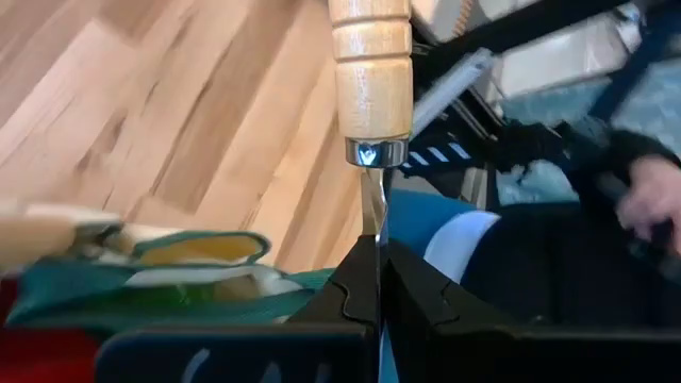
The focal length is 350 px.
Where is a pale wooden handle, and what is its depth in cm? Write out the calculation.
Location: (372, 30)
Opposite edges: (336, 70), (411, 67)
Span in the image = √((411 - 336)² + (70 - 67)²) = 75 px
Real span ≈ 1.7 cm
Depth = focal length · real span / span in the image = 350 · 1.7 / 75 = 7.9 cm
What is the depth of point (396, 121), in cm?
8.0
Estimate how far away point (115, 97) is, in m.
0.259
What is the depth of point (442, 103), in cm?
44.6
